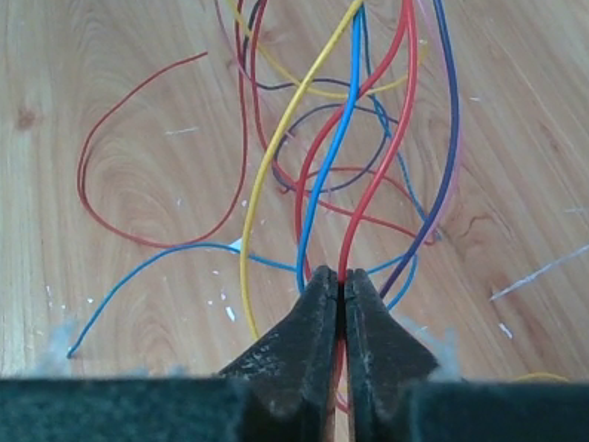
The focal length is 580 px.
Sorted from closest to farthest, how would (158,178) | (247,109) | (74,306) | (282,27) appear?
(74,306)
(158,178)
(247,109)
(282,27)

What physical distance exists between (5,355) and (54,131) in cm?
14.9

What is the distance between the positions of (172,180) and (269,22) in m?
0.15

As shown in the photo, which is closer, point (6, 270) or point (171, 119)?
point (6, 270)

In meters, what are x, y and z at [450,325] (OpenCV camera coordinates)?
(0.087, 0.058, 0.315)

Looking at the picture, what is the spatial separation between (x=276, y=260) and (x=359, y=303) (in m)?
0.22

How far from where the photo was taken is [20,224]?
0.36 m

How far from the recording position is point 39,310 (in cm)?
33.2

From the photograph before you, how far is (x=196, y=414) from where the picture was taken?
33 mm

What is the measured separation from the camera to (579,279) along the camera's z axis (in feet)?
1.06

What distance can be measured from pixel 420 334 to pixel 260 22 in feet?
0.84

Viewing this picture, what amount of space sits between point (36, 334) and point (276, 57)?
23.8cm

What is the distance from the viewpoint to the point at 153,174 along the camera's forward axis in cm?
37.3

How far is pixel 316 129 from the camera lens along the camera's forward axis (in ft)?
1.26

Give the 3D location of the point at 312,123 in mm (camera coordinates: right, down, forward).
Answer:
(13, -65, 387)

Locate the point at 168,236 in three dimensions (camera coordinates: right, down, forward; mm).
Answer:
(-74, 9, 350)

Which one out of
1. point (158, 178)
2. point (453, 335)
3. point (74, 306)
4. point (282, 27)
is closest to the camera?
point (453, 335)

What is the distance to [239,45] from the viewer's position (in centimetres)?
41.9

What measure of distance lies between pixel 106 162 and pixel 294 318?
11.83 inches

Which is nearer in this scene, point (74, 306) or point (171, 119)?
point (74, 306)

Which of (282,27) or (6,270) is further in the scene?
(282,27)

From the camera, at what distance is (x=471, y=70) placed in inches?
15.87

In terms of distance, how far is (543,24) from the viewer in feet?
1.39
